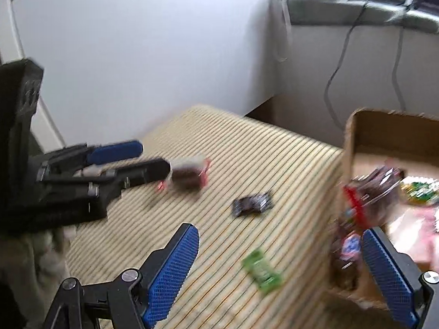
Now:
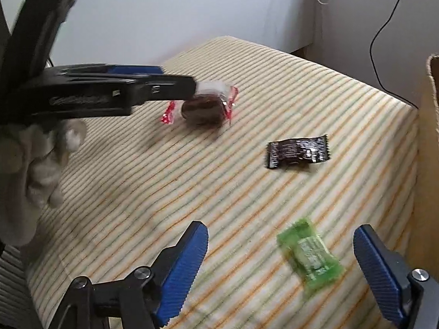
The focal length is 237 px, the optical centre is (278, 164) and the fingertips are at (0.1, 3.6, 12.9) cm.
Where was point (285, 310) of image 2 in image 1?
[249, 306]
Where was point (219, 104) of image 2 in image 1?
[196, 175]
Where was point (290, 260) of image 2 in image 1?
[249, 275]
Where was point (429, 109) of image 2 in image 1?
[344, 163]
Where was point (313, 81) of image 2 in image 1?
[266, 145]
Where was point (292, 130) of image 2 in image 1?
[249, 189]
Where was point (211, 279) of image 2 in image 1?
[194, 296]
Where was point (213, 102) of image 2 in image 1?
[192, 173]
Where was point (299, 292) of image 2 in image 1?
[257, 294]
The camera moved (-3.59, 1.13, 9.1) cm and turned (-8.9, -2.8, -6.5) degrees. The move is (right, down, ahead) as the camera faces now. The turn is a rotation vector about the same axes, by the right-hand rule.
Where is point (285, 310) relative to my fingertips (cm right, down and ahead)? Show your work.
Same point in image 1: (249, 306)
Lens distortion: too large to triangulate
Depth ≈ 12.3 cm
Right of the camera ≈ 0.4 cm
Down from the camera ≈ 8.8 cm
From the fingertips = (right, down, depth) − fingertips = (0.4, 8.8, 12.3) − (0.1, 3.6, 12.9) = (0.3, 5.2, -0.6) cm
If I closed now, would that point be between the fingertips? no
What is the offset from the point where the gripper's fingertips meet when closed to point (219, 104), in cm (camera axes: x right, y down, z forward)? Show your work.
Same point in image 1: (196, 175)
Lens distortion: too large to triangulate
Depth ≈ 21.2 cm
Right of the camera ≈ -5.5 cm
Down from the camera ≈ -5.6 cm
From the fingertips = (right, down, depth) − fingertips = (-5.5, -5.6, 21.2) − (0.1, 3.6, 12.9) = (-5.6, -9.2, 8.3) cm
If I closed now, would that point be between the fingertips? no
